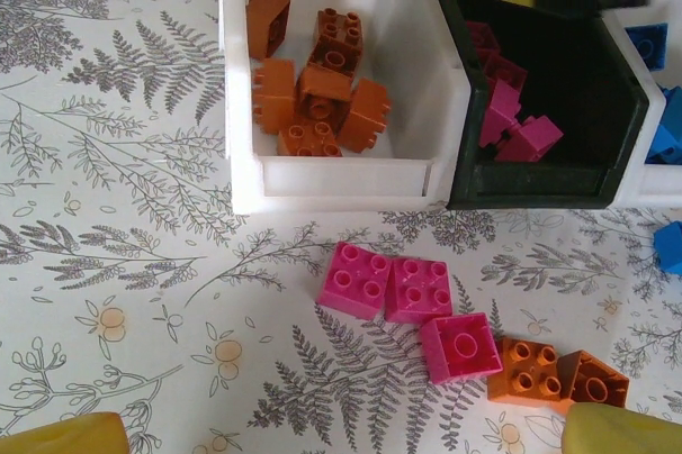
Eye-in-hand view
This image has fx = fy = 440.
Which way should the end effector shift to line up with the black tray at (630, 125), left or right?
right

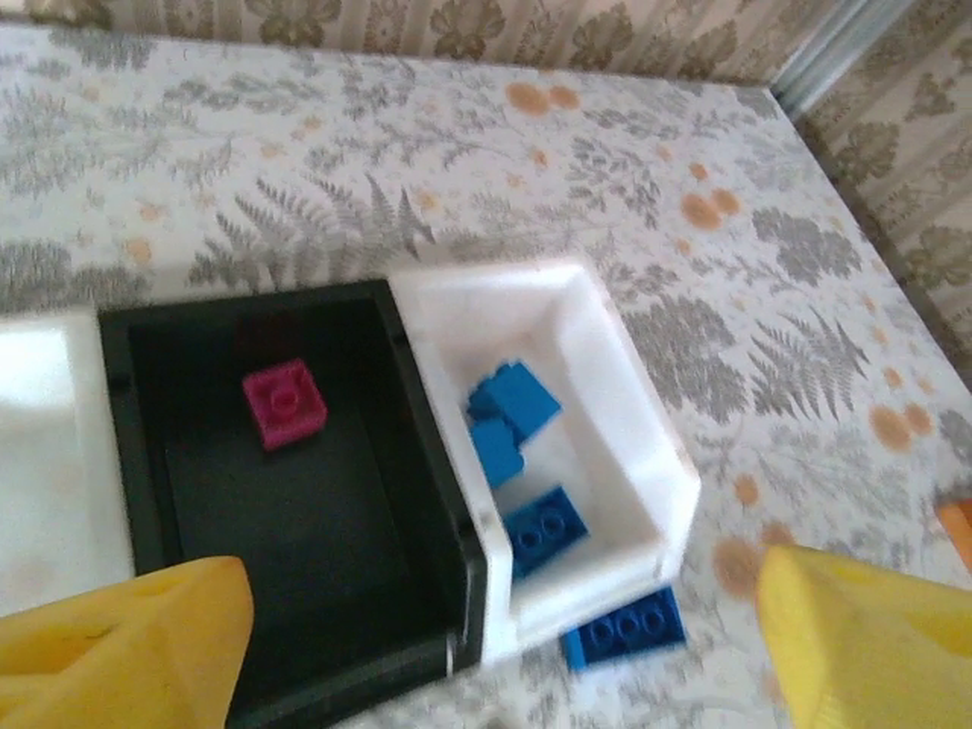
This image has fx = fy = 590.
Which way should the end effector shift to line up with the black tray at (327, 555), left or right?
left

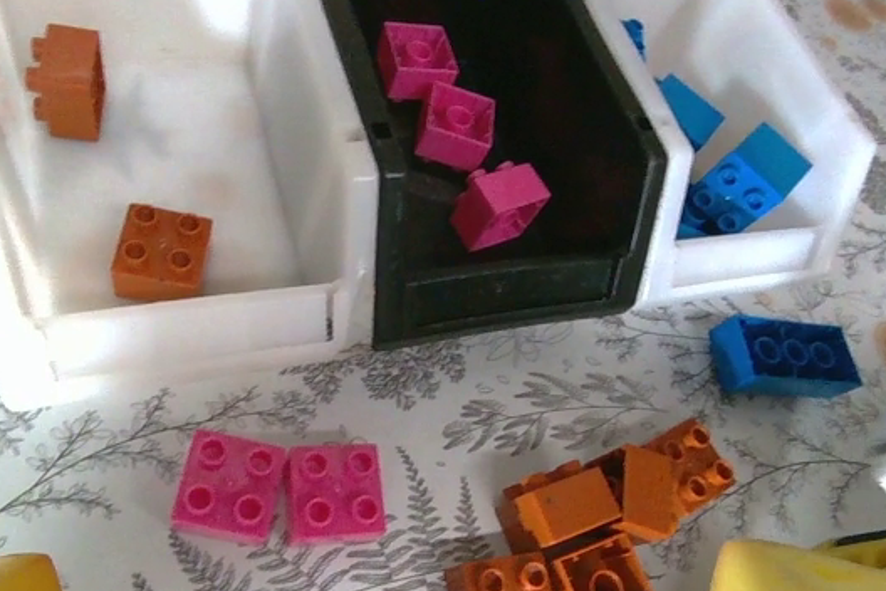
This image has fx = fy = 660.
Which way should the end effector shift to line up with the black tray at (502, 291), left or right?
right

